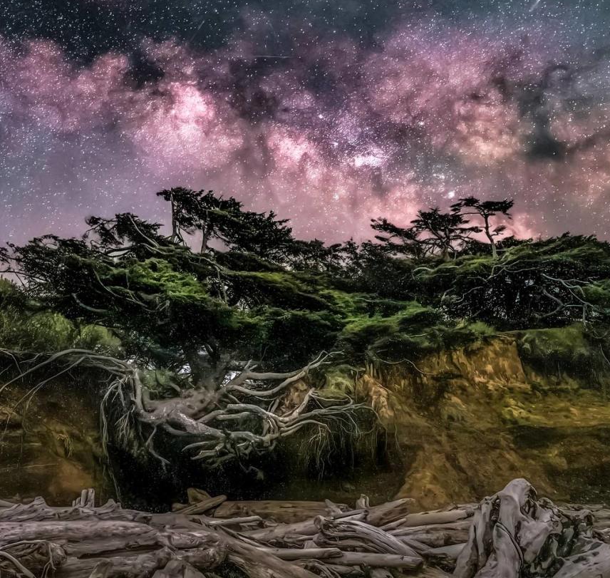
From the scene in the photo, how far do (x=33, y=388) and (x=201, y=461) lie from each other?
4053 mm

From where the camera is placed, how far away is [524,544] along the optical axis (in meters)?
4.83

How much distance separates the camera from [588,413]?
34.8 ft

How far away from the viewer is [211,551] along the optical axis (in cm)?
530

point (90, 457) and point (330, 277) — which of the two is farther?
point (330, 277)

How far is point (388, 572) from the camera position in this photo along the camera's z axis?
5261 millimetres

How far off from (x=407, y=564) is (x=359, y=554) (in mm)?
607

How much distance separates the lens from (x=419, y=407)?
441 inches

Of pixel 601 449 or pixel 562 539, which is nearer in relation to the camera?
pixel 562 539

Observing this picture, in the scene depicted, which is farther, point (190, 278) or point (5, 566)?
point (190, 278)

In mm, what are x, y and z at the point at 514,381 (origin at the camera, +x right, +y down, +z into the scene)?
(5758, 2557, 11701)

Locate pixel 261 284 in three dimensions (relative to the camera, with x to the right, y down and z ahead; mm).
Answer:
(-1100, -118, 10762)

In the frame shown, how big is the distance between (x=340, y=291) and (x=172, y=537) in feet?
23.6

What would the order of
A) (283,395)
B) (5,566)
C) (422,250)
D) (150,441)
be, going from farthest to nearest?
(422,250) > (283,395) > (150,441) > (5,566)

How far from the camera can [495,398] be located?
441 inches

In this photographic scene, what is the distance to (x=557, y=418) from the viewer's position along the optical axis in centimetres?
1047

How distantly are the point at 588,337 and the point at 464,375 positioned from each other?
3.82 m

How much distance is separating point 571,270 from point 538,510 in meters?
7.29

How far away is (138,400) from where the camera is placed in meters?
8.90

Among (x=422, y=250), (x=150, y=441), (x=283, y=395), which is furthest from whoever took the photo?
(x=422, y=250)

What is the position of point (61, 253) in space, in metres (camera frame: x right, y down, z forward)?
(-5.17, -0.75, 9.15)

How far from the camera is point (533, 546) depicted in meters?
4.78

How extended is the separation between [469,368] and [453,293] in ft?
6.93
